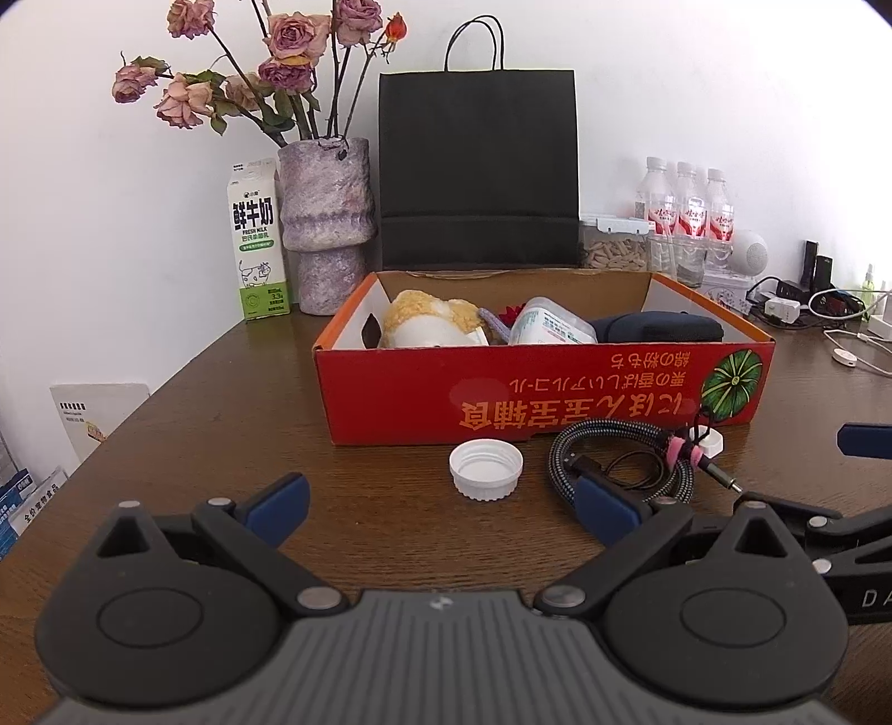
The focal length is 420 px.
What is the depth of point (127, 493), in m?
0.219
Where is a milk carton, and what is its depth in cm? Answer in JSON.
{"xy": [257, 243], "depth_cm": 52.5}
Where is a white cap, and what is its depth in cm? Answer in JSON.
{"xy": [486, 467], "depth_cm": 22.6}
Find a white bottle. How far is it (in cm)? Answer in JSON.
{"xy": [548, 329], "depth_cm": 28.0}
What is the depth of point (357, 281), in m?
0.554
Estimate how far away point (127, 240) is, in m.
0.606
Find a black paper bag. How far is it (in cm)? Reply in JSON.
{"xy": [476, 173], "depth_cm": 47.5}
